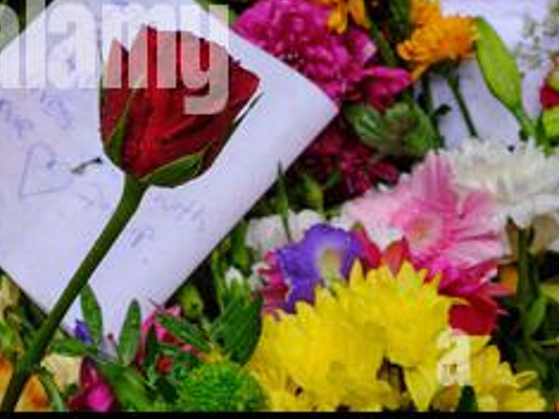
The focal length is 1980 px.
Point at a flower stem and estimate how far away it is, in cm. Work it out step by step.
Location: (74, 289)
Edges: (1, 410), (139, 182)
Apparent span = sqrt((139 - 1)^2 + (410 - 182)^2) = 267 px
Physical span: about 9.0 cm
Distance from the camera = focal length * physical span / apparent span = 1980 * 9.0 / 267 = 66.7 cm
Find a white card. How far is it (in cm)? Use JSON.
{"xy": [65, 167], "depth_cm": 89.3}
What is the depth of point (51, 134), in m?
0.898
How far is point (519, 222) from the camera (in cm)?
82.7
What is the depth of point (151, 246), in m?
0.871
